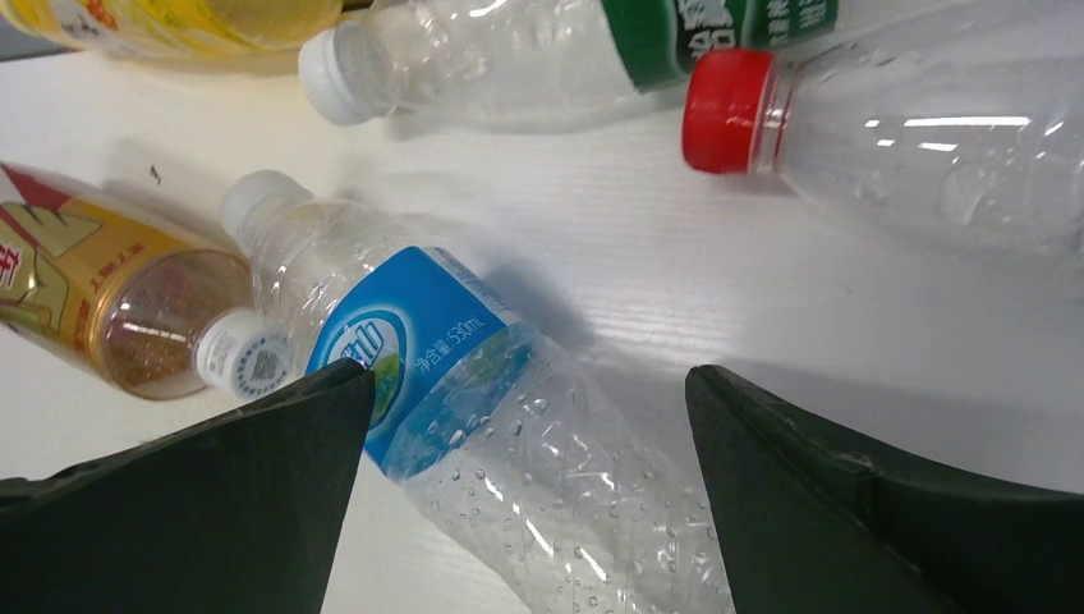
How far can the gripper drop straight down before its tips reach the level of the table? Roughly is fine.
I'd estimate 45 mm.

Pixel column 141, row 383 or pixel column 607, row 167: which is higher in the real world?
Pixel column 141, row 383 is higher.

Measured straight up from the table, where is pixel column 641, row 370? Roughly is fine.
Its height is 0 mm.

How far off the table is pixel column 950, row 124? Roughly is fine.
It's 32 mm up.

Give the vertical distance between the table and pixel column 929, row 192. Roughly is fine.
It's 20 mm up.

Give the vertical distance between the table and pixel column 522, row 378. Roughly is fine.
Its height is 40 mm.

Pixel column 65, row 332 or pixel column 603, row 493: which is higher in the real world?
Pixel column 65, row 332 is higher.

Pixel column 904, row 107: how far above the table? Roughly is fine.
It's 34 mm up.

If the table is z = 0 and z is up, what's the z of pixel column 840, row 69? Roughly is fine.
Its height is 38 mm.

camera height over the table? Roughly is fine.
It's 184 mm up.

